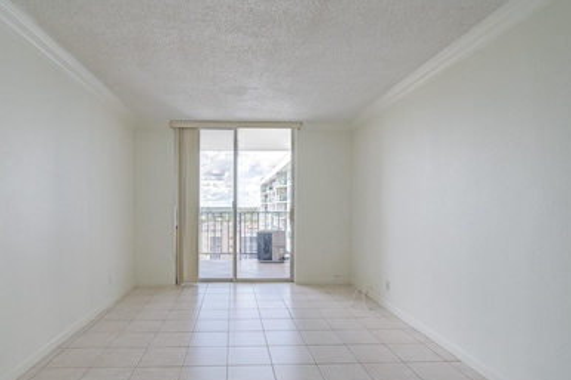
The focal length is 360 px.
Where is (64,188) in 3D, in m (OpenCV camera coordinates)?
(-1.97, -0.01, 2.99)

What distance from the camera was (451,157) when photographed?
3179 millimetres

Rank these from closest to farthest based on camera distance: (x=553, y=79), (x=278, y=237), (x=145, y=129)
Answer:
1. (x=553, y=79)
2. (x=145, y=129)
3. (x=278, y=237)

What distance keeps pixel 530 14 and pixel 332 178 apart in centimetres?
351

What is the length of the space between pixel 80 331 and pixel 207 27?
2.94m

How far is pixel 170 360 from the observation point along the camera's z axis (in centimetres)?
268

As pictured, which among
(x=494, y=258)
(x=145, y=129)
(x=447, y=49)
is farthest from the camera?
(x=145, y=129)

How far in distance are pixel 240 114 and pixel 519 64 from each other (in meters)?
3.27

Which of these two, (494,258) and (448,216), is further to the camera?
(448,216)

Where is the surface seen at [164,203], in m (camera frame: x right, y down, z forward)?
(-1.87, 0.22, 5.30)

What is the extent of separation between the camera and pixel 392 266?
428 centimetres

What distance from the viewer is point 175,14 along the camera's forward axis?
93.7 inches

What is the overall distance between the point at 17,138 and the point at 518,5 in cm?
334

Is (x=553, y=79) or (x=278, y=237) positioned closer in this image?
(x=553, y=79)

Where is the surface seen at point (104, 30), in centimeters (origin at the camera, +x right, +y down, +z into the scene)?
(-133, -115, 255)

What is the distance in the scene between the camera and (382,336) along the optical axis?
3.43 m

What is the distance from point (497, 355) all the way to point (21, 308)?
330 cm

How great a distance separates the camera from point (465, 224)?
297cm

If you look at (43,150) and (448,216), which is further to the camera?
(448,216)

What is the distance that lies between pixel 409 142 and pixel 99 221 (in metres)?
3.47

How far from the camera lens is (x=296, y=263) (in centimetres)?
557

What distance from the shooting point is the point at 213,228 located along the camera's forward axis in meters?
8.53

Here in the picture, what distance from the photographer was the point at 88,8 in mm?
2267
